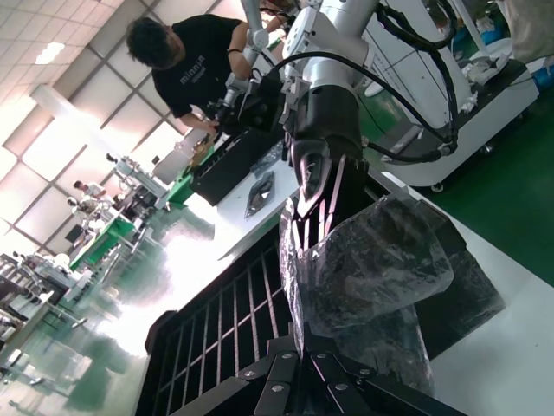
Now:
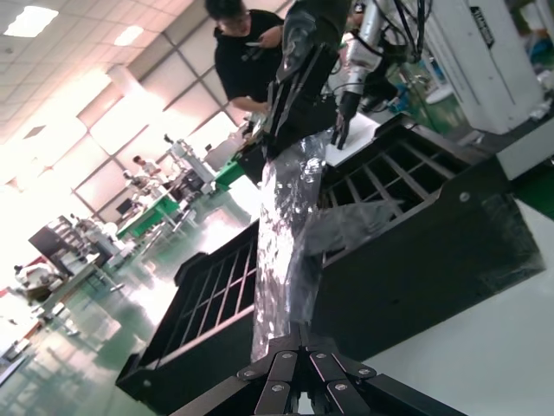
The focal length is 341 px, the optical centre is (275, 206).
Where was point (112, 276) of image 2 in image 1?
[71, 310]
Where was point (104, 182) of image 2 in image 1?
[47, 211]
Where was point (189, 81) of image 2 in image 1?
[124, 94]
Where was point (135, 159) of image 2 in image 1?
[76, 185]
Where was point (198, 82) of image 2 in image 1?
[134, 94]
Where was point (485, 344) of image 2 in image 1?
[463, 393]
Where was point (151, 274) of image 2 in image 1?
[115, 301]
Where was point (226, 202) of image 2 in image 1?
[183, 215]
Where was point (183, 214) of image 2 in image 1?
[140, 233]
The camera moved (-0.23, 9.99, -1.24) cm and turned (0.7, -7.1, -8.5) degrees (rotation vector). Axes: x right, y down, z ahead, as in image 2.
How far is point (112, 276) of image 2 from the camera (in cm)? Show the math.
Match in image 1: (71, 310)
Lens distortion: small
Corrected for the turn = (71, 310) rotated by (-0.7, 7.1, 8.5) degrees = (112, 281)
Shift in y = 281 - 276 = 5 px, too small to triangulate
Depth by eye ≈ 627.7 cm
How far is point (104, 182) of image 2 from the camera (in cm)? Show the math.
Match in image 1: (47, 211)
Lens distortion: small
Corrected for the turn = (47, 211) rotated by (-0.7, 7.1, 8.5) degrees = (105, 186)
Shift in y = 186 - 182 = 4 px, too small to triangulate
Depth by eye ≈ 746.9 cm
